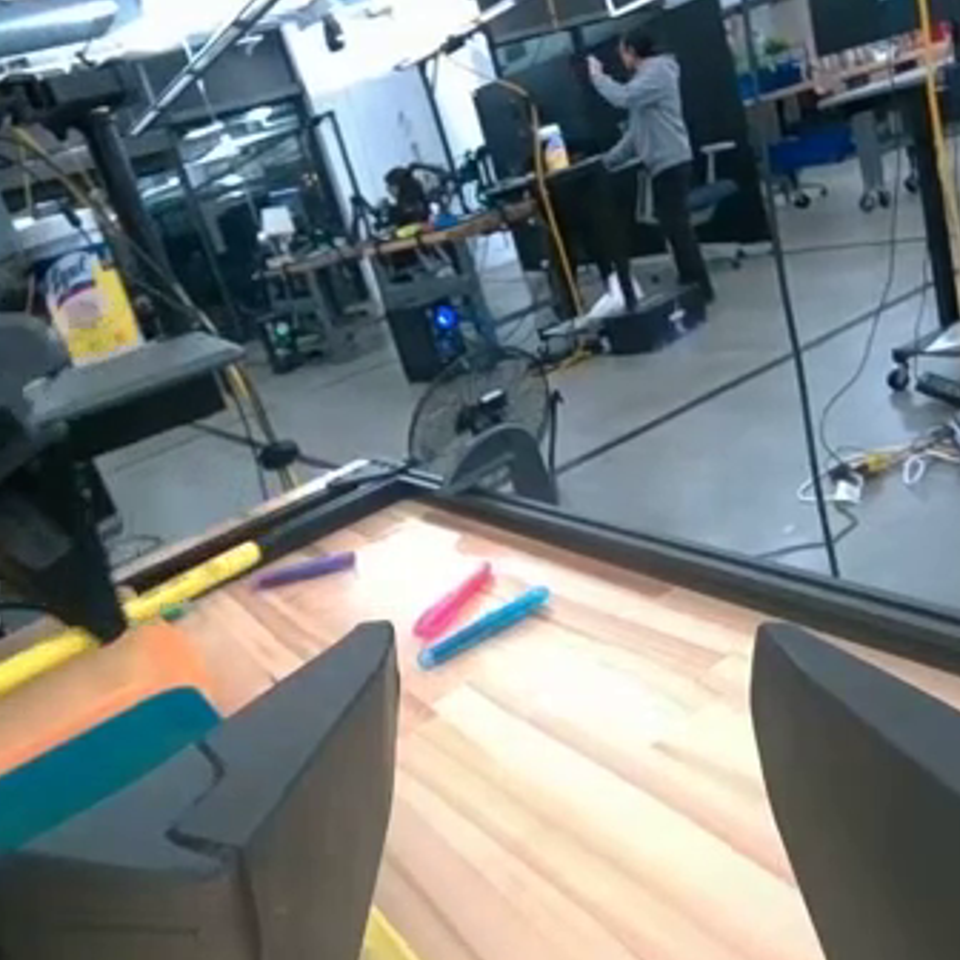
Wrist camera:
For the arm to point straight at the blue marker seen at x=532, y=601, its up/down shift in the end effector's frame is 19.1 cm down.
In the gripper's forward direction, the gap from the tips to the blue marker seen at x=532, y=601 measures 40.0 cm.
